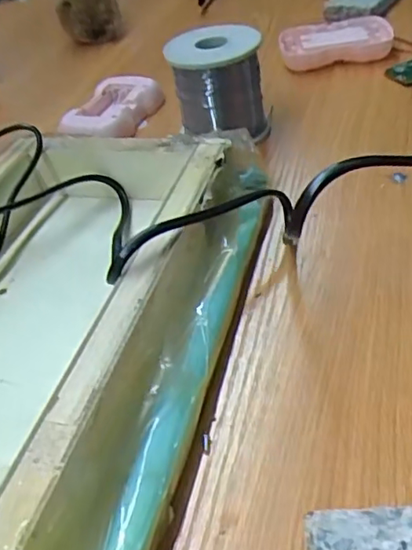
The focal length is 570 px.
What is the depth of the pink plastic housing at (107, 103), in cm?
43.5
